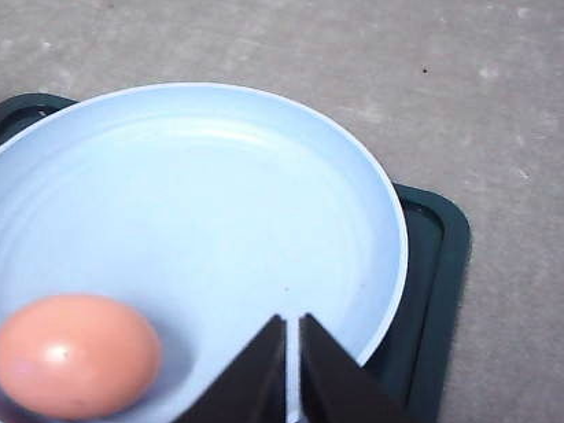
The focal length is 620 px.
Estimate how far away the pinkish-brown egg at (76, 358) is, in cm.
21.3
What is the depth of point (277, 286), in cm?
27.2
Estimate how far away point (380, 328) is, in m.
0.23
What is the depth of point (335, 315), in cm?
26.0
